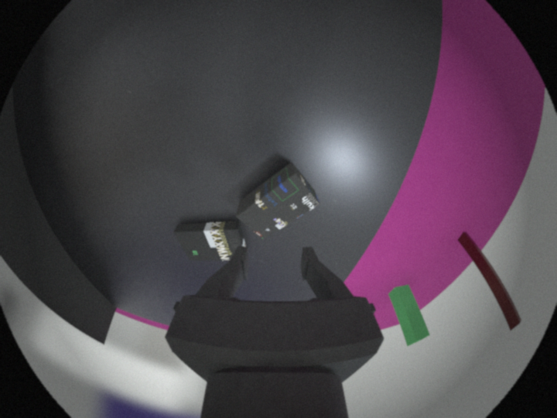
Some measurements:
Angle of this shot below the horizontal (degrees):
54
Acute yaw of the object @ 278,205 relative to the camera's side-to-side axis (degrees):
39
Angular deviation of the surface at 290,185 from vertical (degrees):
90
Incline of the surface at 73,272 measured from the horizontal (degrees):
90
